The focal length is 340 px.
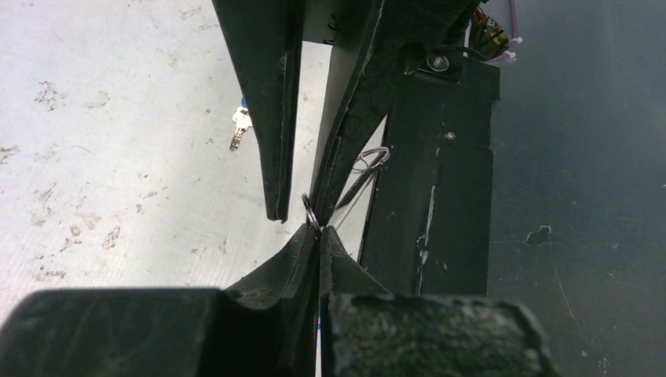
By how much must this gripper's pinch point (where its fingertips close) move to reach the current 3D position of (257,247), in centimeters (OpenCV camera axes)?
(-6.5, 3.6, 17.5)

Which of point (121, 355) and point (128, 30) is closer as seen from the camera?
point (121, 355)

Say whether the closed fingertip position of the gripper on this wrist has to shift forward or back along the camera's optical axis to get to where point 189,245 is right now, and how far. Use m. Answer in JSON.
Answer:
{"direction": "forward", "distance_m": 0.166}

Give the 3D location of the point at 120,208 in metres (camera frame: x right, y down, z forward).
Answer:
(-0.198, 0.015, 0.317)

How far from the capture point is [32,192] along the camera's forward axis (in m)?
0.309

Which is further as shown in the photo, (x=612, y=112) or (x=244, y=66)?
(x=612, y=112)

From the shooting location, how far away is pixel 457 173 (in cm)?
39.0

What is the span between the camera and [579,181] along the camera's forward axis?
41.6 cm

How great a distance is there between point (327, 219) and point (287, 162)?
1.25 inches

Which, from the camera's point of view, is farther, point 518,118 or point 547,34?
point 547,34

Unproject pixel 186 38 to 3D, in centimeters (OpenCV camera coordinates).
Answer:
(-17.0, -18.1, 39.6)

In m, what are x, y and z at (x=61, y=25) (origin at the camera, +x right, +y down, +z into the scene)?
(-0.301, -0.187, 0.375)

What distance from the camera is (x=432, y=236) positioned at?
358 millimetres

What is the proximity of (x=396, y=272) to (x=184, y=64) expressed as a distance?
32.6 centimetres

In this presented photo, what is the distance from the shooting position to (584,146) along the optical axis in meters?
0.437

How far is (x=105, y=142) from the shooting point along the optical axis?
1.104 feet

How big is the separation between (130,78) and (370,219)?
30.0 centimetres

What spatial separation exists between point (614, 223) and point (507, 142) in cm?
15.7

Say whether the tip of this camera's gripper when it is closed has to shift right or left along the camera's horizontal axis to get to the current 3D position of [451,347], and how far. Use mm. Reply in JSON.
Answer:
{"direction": "right", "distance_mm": 16}

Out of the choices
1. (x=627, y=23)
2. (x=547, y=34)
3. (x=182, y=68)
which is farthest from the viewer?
(x=627, y=23)

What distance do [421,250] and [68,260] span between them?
32.8 centimetres

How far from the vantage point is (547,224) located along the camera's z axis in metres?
0.386

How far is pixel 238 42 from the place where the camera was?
8.9cm

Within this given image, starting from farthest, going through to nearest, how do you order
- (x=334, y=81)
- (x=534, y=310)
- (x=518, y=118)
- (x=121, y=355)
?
(x=518, y=118)
(x=534, y=310)
(x=334, y=81)
(x=121, y=355)

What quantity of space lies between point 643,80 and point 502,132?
27.9 cm

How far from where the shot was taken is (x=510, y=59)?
471 millimetres

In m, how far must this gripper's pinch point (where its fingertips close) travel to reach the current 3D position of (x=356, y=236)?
0.201
